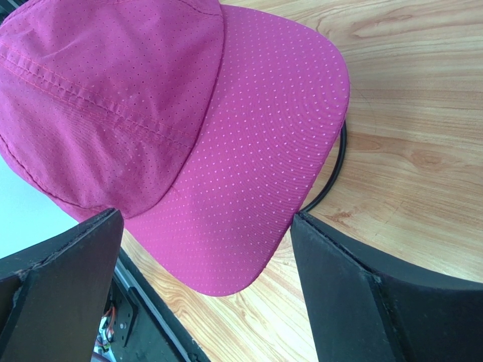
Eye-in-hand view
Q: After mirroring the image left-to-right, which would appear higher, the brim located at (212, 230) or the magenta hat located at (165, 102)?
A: The magenta hat.
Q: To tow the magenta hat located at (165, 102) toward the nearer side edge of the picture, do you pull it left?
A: Yes.
